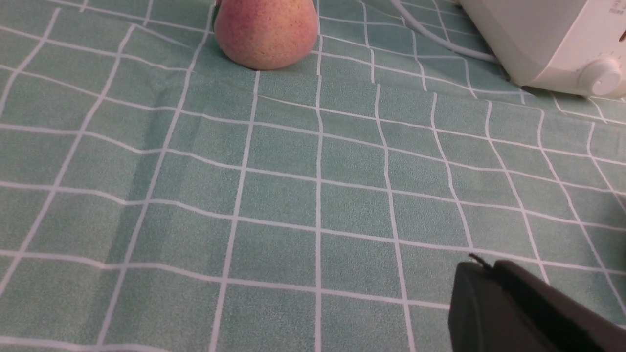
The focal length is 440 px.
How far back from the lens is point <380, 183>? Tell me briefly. From the lens, point <380, 183> is about 29.4 centimetres away.
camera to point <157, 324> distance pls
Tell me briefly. Point <157, 324> appears at a camera distance of 19.9 centimetres.
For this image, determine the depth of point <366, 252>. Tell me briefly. Point <366, 252> appears at a camera distance of 25.4 centimetres.
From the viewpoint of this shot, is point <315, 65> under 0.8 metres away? Yes.
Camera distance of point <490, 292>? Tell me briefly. Measured from the camera, point <490, 292> is 9.8 centimetres away.
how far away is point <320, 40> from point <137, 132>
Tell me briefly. A string stretched from point <137, 132> to point <320, 40> would measure 19.2 centimetres.
